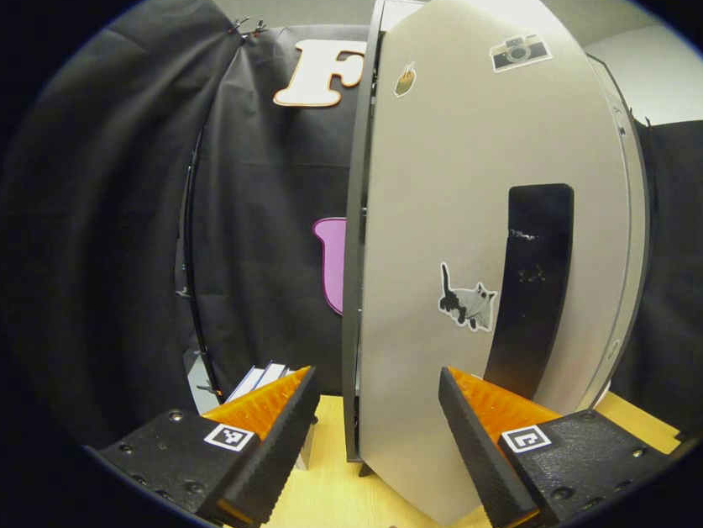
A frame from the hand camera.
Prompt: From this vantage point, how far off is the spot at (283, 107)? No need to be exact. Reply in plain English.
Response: The range from the camera to the spot at (283, 107) is 0.55 m.

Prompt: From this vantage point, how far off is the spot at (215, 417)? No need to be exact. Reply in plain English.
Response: The range from the camera to the spot at (215, 417) is 0.08 m.

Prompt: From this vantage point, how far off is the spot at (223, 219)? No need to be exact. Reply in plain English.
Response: The range from the camera to the spot at (223, 219) is 0.58 m.

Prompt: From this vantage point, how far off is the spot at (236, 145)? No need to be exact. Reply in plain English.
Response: The range from the camera to the spot at (236, 145) is 0.56 m.

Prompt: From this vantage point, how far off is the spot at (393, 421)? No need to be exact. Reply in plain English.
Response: The range from the camera to the spot at (393, 421) is 0.25 m.

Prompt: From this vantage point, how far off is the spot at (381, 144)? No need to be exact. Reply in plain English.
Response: The range from the camera to the spot at (381, 144) is 0.25 m.

